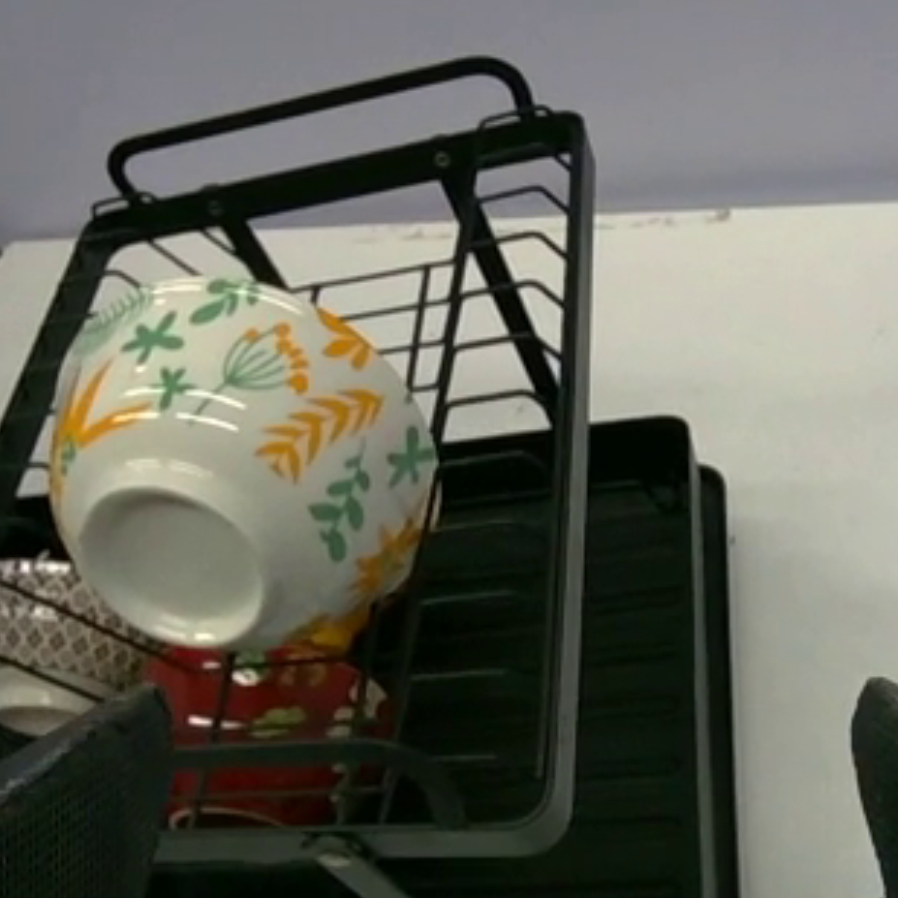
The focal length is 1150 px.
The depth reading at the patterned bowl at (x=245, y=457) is 29 cm.
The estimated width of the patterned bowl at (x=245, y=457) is 10 cm.
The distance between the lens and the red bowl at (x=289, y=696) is 47 cm.
